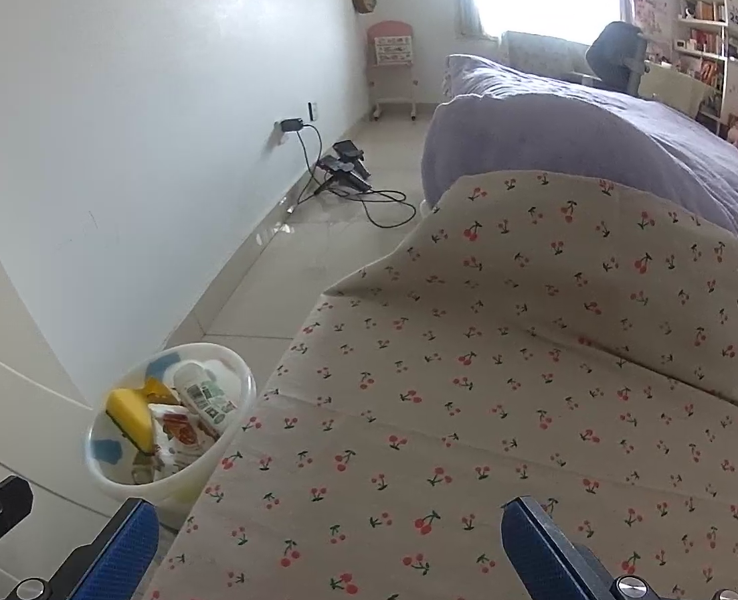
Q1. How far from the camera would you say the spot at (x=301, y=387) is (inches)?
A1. Approximately 13.4 inches

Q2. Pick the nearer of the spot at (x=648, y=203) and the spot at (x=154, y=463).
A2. The spot at (x=648, y=203)

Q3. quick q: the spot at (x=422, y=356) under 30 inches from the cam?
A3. Yep

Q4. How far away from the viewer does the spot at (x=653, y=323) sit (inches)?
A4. Approximately 12.0 inches

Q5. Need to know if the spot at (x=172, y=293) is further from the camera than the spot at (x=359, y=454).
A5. Yep

